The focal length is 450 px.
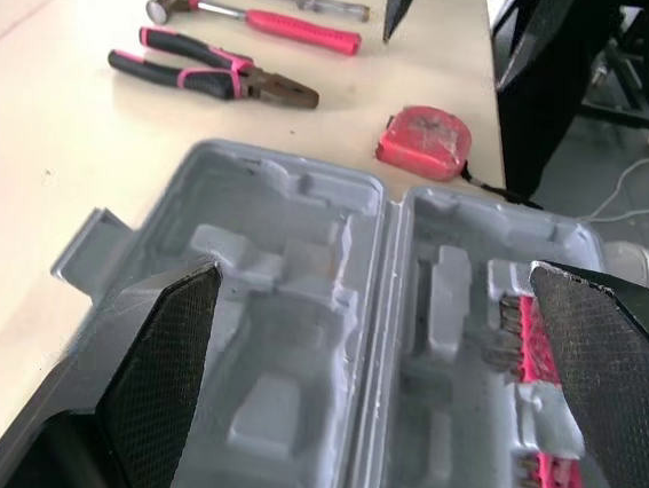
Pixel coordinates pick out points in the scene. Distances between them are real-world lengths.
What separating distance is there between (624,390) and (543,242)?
8.27 inches

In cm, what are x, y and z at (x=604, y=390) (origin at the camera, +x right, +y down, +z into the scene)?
(4.7, 2.5, 7.4)

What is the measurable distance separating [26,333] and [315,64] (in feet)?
0.939

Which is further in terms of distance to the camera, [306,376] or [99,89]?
[99,89]

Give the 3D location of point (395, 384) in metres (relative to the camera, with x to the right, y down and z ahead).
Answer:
(0.030, 0.060, 0.190)

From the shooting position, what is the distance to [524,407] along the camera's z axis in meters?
0.196

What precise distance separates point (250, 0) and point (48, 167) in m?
0.271

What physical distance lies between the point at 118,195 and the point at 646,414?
0.863 ft

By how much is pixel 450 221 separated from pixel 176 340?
0.710ft

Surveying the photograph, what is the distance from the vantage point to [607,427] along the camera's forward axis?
0.240ft

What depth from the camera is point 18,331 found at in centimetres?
20.5

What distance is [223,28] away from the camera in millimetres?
396

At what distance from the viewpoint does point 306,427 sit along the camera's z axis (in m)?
0.191

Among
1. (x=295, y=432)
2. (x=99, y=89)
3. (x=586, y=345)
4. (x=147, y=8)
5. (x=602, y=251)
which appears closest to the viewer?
(x=586, y=345)

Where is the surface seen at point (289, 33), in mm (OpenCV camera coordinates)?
(-31, -182, 385)

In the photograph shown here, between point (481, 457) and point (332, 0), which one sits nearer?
point (481, 457)

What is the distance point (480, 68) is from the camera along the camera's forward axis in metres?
0.402

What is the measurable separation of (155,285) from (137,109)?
0.904 feet

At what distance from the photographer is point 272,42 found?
0.388 metres

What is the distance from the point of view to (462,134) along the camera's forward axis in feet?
1.027

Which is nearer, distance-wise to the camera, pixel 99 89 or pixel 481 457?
pixel 481 457

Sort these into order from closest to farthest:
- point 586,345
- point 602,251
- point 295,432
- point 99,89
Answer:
point 586,345 < point 295,432 < point 602,251 < point 99,89

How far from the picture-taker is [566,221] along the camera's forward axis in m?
0.257
